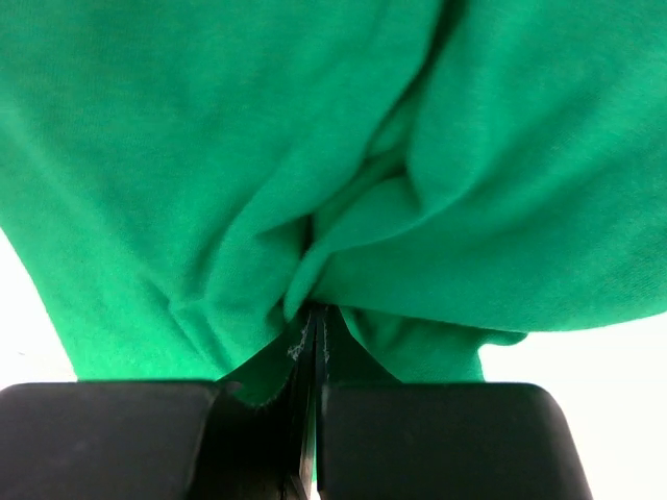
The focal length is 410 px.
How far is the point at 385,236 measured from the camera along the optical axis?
118 millimetres

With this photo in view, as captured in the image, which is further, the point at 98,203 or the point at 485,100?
the point at 98,203

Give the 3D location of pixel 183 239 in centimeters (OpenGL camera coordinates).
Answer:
(-4.7, 0.4, -12.7)

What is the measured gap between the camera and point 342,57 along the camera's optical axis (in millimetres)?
96

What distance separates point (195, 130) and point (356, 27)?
0.05 meters

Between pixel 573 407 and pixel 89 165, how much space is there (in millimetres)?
200

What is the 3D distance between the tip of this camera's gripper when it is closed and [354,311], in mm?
14

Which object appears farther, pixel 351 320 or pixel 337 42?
pixel 351 320

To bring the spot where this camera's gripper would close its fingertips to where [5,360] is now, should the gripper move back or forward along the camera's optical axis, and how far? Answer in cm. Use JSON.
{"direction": "forward", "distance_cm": 9.4}

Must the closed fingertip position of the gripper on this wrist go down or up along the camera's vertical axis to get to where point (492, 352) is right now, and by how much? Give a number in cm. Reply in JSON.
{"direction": "down", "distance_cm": 2.0}

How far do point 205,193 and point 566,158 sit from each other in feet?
0.32

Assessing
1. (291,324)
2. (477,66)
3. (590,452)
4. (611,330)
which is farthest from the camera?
(590,452)

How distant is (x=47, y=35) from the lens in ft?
0.32

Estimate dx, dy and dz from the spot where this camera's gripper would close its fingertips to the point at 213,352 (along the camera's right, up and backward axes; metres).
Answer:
(-0.040, -0.017, -0.002)

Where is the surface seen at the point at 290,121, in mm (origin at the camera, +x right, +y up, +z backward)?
(-12, 34, -107)

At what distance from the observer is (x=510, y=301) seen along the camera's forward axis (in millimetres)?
121

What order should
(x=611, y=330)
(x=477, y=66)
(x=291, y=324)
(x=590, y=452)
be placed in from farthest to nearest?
(x=590, y=452) > (x=611, y=330) > (x=291, y=324) > (x=477, y=66)

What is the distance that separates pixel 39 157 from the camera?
0.383 ft

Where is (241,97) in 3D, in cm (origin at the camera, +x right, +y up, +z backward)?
(-2.4, 4.0, -10.5)

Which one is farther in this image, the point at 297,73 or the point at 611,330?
the point at 611,330

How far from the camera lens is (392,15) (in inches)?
3.45

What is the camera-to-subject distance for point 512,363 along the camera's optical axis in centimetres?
16.4

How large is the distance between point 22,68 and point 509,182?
12.7 centimetres

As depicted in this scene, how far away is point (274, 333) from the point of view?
14.2 centimetres

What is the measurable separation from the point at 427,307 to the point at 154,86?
9.9cm

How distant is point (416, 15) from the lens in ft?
0.28
